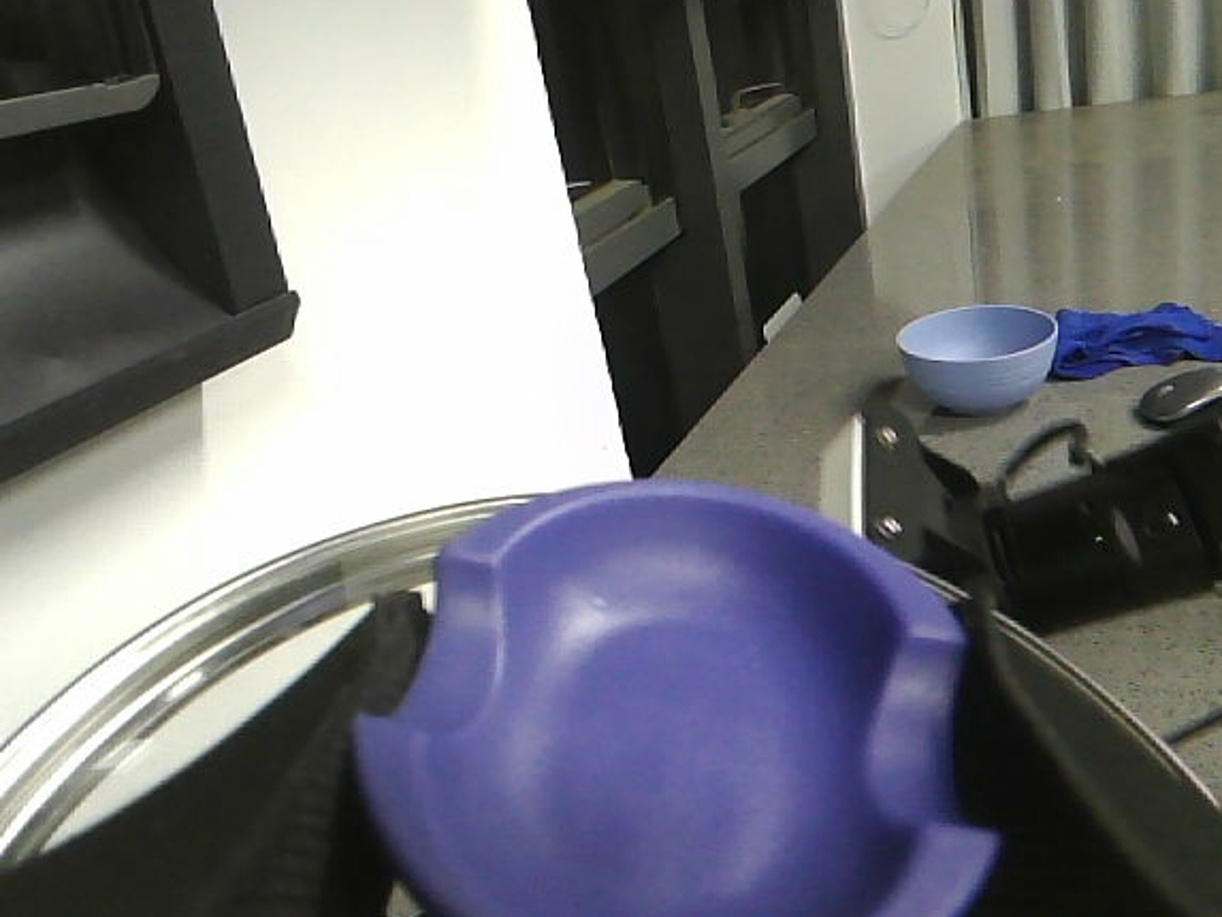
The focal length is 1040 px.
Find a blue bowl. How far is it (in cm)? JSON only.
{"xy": [997, 342], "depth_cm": 99.9}
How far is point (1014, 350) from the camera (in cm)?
99.2
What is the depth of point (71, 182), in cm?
45.3
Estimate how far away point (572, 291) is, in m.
0.848
